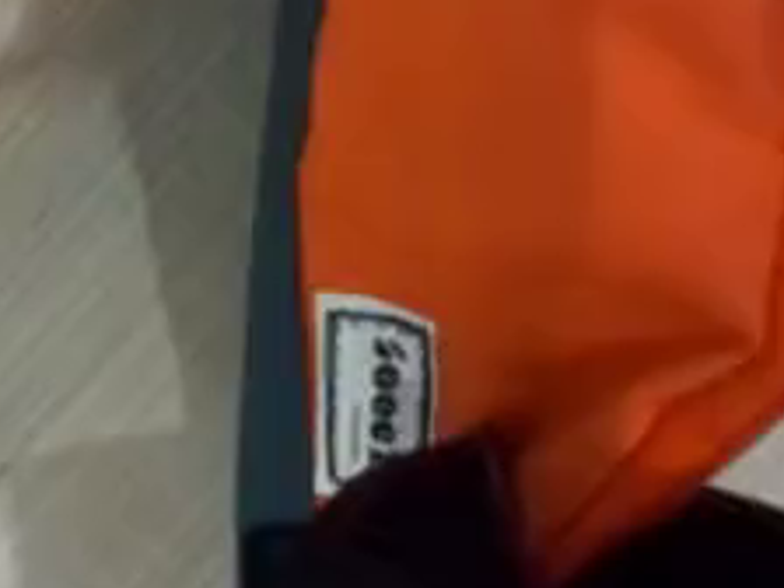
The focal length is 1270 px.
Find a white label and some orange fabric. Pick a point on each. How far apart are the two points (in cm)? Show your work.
White label: pixel (372, 393), depth ≈ 19.1 cm
Orange fabric: pixel (642, 78), depth ≈ 14.9 cm
Gap in the image plane ≈ 4.5 cm
Depth gap = 19.1 - 14.9 = 4.2 cm
Straight-line distance = √(gap in the image plane² + depth gap²) = √(4.5² + 4.2²) = 6.2 cm
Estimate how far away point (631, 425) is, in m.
0.169
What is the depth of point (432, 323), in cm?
18.4
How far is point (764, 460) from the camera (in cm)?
28.5
